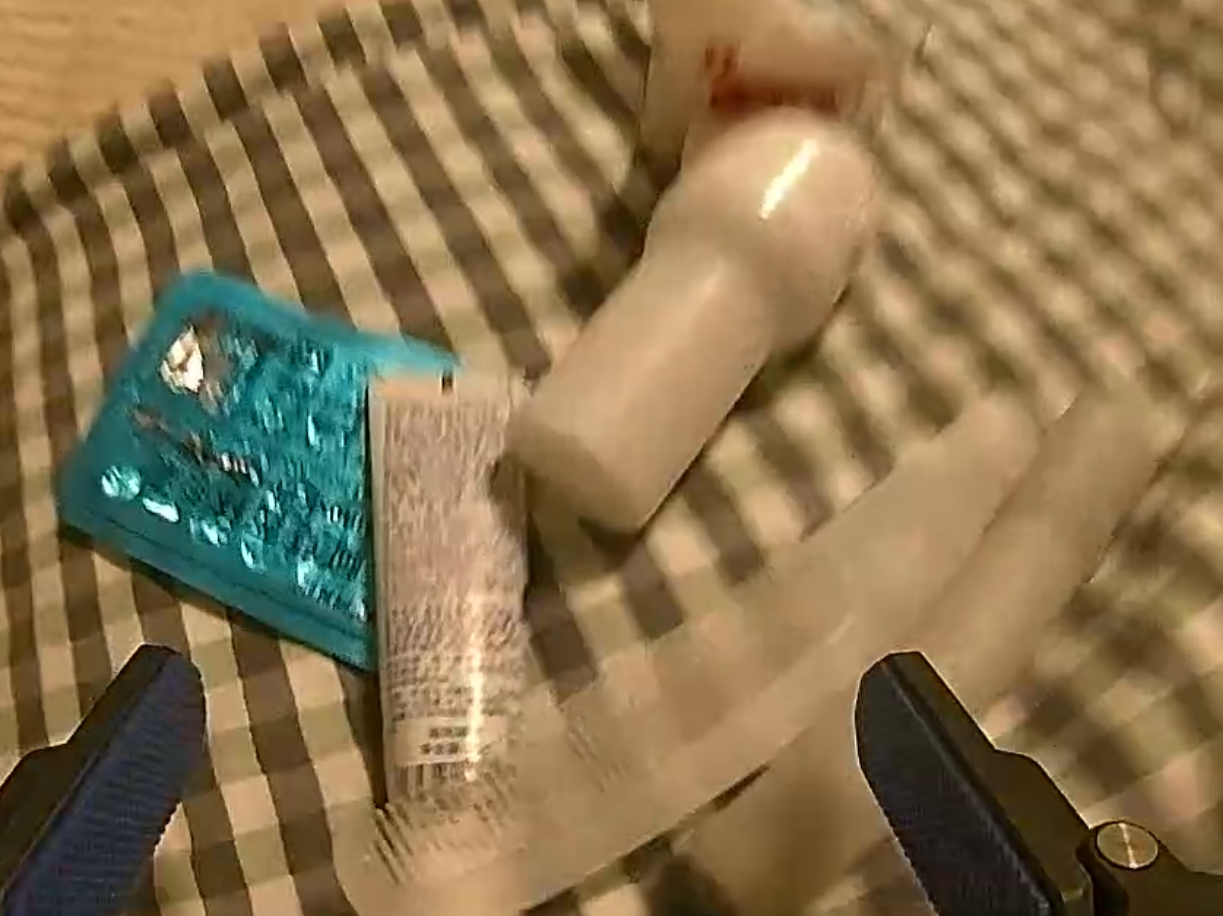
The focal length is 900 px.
**How wide is the white bottle @ (753,241) where the fingers would close on it?
A: 1.1 inches B: 9.9 inches C: 4.8 inches D: 2.3 inches**
A

**Determine the distance from the teal packet @ (216,465) to the white bottle @ (753,241).
A: 2.3 inches B: 4.1 inches**
B

**Work out how far the teal packet @ (216,465) is from the camera's viewpoint.
A: 4.1 inches B: 6.3 inches C: 9.7 inches**
B

